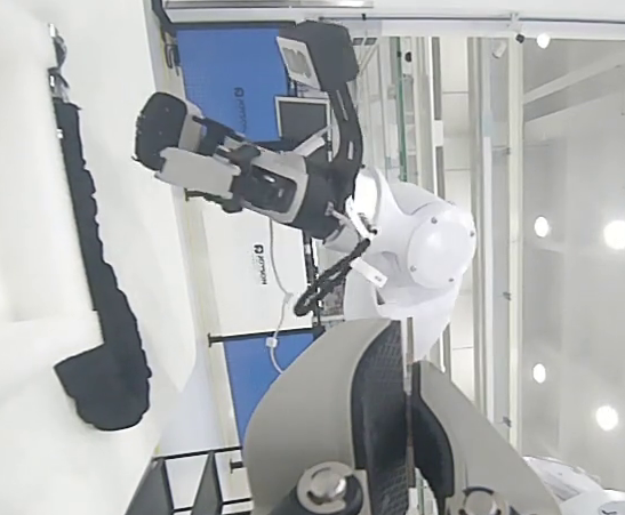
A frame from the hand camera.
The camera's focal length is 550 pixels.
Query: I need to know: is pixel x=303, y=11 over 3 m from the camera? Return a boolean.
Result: True
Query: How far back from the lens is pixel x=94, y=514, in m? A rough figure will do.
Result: 0.38 m.
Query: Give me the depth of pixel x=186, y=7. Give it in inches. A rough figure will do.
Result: 184 in.
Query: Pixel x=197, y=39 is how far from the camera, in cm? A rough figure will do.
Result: 501 cm.
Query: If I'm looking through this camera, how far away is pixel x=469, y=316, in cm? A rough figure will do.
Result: 584 cm.
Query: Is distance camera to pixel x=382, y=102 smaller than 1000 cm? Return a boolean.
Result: True
